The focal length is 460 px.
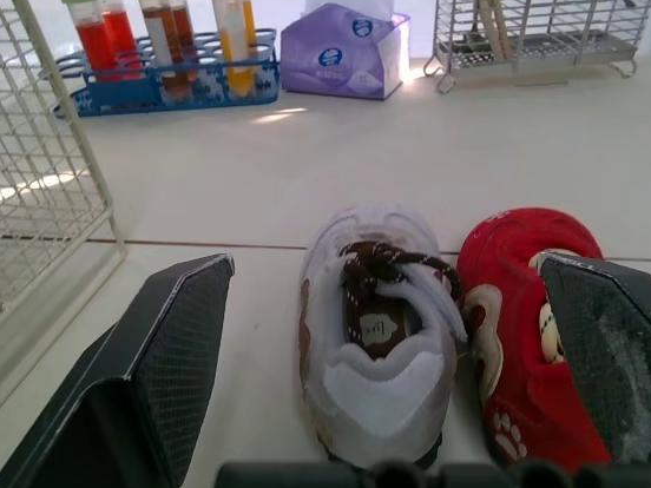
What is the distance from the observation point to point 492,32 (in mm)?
478

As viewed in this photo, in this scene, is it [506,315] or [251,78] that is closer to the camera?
[506,315]

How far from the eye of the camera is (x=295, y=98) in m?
0.53

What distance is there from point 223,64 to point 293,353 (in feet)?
1.27

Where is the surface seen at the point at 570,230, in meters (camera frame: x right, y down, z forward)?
(0.119, -0.007, 0.219)

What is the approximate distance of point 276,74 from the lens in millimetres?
528

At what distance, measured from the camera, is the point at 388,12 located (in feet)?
1.64

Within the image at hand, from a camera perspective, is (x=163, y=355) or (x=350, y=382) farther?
(x=350, y=382)

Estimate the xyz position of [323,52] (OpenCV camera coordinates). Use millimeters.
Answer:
(-2, -208, 503)

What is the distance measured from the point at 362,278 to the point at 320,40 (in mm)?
401

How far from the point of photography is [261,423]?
0.627ft

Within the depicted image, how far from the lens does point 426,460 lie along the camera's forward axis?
0.16 meters

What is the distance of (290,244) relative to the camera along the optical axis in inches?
11.68

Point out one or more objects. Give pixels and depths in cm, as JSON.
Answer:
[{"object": "small red shoe", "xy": [513, 329], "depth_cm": 17.0}, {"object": "tissue pack", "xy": [348, 51], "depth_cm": 49.3}]

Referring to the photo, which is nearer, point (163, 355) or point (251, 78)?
point (163, 355)

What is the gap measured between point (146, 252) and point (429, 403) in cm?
21.9

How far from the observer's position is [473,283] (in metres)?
0.21

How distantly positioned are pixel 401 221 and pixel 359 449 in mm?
111
